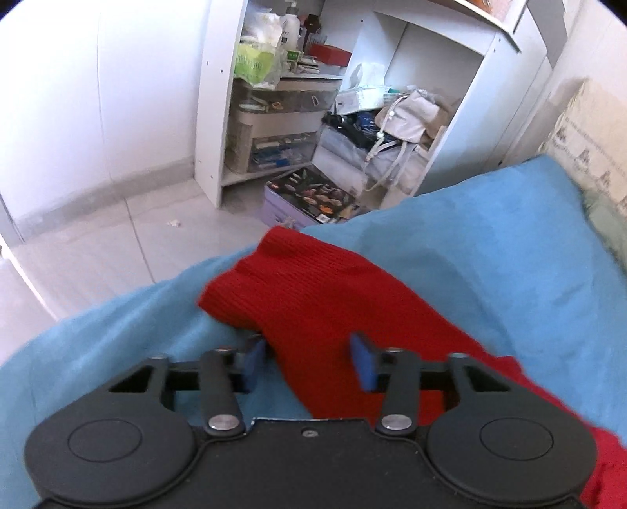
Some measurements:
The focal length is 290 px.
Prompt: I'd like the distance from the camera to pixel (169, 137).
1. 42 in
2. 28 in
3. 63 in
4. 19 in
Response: 2.

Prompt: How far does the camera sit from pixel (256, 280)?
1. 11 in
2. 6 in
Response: 2.

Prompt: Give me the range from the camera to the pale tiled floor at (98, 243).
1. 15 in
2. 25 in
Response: 2.

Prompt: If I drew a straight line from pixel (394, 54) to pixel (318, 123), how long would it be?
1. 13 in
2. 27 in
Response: 1.

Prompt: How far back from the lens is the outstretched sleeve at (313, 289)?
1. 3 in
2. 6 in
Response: 2.

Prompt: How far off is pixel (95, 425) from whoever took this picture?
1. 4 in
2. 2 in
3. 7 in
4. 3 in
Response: 2.

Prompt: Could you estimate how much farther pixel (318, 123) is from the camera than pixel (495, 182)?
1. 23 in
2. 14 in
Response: 2.

